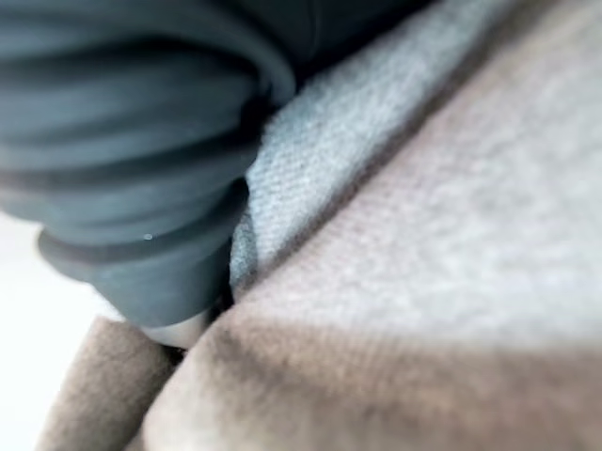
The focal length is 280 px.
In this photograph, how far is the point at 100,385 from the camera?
0.07m

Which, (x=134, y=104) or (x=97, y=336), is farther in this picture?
(x=97, y=336)

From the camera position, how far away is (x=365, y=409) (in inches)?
1.43

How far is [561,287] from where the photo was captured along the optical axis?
2.5cm

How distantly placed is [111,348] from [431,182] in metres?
0.08

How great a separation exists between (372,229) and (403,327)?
13mm

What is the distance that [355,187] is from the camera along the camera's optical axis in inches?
1.62

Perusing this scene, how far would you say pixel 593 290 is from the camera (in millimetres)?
24

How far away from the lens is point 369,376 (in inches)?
1.48

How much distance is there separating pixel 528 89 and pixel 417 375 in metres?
0.03

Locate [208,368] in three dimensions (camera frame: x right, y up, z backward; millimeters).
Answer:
(-14, -21, -45)

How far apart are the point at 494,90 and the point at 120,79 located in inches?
1.36

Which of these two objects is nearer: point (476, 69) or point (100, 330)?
point (476, 69)

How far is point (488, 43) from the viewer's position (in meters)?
0.03

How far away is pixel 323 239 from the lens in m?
0.04

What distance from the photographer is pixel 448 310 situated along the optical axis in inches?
1.30

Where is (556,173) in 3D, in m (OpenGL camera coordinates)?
(0.024, 0.006, -0.025)

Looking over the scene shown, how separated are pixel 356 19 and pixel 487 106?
17 millimetres

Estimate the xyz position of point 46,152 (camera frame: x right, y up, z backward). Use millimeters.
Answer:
(-25, 9, -28)

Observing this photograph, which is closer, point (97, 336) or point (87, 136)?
point (87, 136)
